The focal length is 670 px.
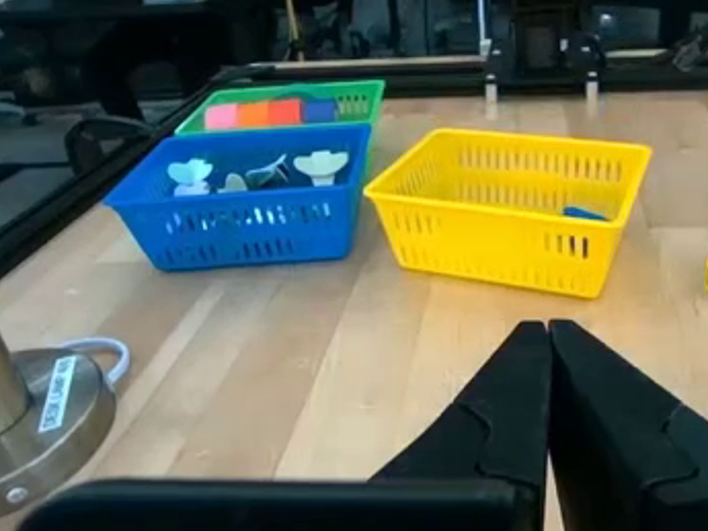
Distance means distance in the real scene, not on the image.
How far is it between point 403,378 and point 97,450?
0.14 metres

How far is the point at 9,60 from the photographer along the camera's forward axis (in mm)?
2716

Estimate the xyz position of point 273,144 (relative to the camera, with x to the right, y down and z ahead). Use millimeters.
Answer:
(-56, -89, 503)

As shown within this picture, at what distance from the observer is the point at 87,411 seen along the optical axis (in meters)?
0.32

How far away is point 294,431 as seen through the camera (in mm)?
311

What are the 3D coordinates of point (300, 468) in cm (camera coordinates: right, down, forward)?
(-2.1, 8.5, 29.1)

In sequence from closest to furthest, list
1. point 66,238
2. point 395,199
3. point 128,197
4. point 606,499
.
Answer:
1. point 606,499
2. point 395,199
3. point 128,197
4. point 66,238

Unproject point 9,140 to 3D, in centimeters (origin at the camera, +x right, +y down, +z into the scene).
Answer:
(-179.0, -67.1, 386.6)

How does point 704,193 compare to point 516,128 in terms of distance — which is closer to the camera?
point 704,193

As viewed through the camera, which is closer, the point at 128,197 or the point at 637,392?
the point at 637,392

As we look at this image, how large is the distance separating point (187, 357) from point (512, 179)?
240 millimetres

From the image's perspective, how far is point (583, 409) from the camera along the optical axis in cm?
7.4

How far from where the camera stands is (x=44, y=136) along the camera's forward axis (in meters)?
3.86

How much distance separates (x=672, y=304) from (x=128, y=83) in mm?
2541

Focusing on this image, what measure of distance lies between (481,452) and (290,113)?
515 millimetres

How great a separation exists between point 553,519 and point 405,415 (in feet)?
0.28

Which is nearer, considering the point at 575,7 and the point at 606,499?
the point at 606,499

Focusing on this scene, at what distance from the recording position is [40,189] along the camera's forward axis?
3.25 m

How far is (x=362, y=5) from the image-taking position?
2992 mm

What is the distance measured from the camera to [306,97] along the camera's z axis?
23.40 inches

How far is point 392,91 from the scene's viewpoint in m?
0.73

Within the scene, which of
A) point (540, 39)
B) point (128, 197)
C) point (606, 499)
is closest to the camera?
point (606, 499)

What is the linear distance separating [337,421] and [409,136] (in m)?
0.37
